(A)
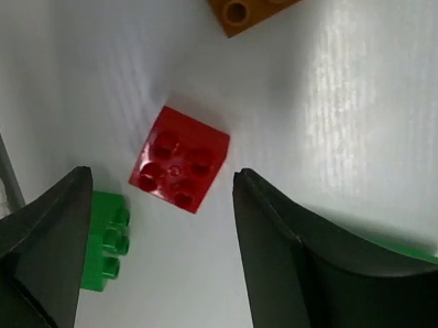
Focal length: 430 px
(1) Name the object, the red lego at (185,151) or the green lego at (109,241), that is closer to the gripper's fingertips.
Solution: The red lego
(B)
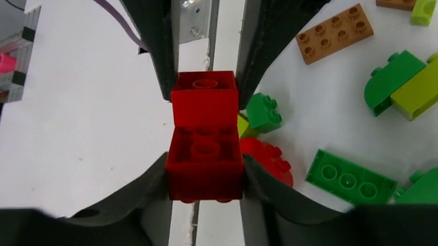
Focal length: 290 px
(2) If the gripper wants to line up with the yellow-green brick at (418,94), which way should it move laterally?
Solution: Right
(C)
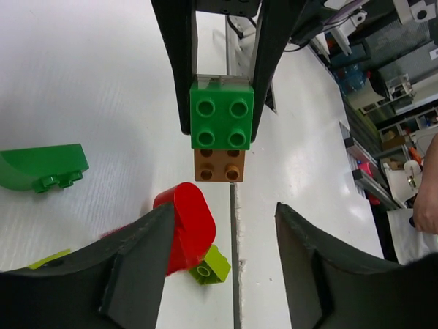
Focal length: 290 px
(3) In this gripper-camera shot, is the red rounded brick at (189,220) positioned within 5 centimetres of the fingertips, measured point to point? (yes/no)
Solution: No
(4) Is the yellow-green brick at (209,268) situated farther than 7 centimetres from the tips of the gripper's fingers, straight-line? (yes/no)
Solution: Yes
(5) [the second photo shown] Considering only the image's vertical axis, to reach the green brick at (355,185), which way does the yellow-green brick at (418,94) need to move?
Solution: Down
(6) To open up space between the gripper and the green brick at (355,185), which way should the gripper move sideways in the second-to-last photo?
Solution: Left
